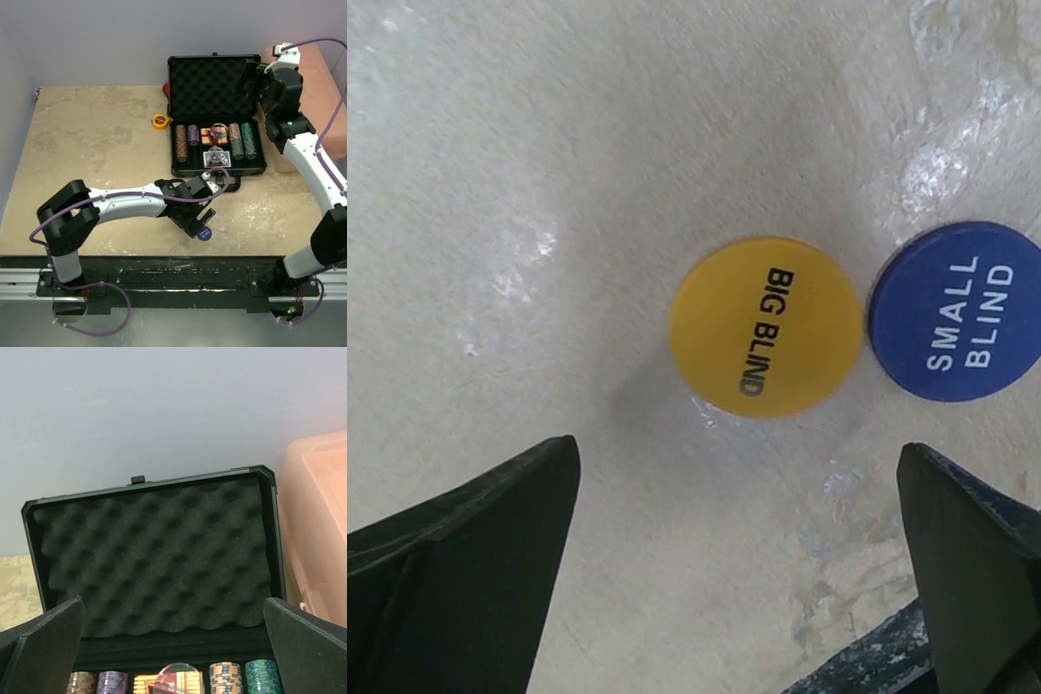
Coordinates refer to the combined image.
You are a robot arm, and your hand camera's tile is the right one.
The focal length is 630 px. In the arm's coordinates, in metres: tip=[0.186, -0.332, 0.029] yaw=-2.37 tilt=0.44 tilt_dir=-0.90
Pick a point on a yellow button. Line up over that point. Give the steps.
Yellow button: at (767, 327)
Spot straight below the gripper: (737, 417)
Error right in the picture ≈ 0.008 m
Error up in the picture ≈ 0.026 m
Picture right, in the arm's axes = (cos(yaw), sin(yaw)) = (cos(-2.37), sin(-2.37)) = (-0.717, -0.697)
Picture up, in the arm's axes = (-sin(yaw), cos(yaw)) = (0.697, -0.717)
Move = error right × picture right + error up × picture up = 0.008 × (-0.717, -0.697) + 0.026 × (0.697, -0.717) = (0.012, -0.024) m
Goal = tip + move = (0.186, -0.332) + (0.012, -0.024) = (0.198, -0.356) m
Length of the move = √(0.012² + (-0.024)²) = 0.027 m
Already lined up (within 0.02 m)? 0.027 ≥ 0.02, so no
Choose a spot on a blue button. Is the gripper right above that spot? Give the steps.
Blue button: at (964, 311)
Spot straight below the gripper: (737, 417)
Error right in the picture ≈ 0.058 m
Error up in the picture ≈ 0.029 m
Picture right, in the arm's axes = (cos(yaw), sin(yaw)) = (cos(-2.37), sin(-2.37)) = (-0.717, -0.697)
Picture up, in the arm's axes = (-sin(yaw), cos(yaw)) = (0.697, -0.717)
Move = error right × picture right + error up × picture up = 0.058 × (-0.717, -0.697) + 0.029 × (0.697, -0.717) = (-0.021, -0.061) m
Goal = tip + move = (0.186, -0.332) + (-0.021, -0.061) = (0.165, -0.393) m
Length of the move = √((-0.021)² + (-0.061)²) = 0.065 m
Lined up (within 0.02 m)? 0.065 ≥ 0.02, so no
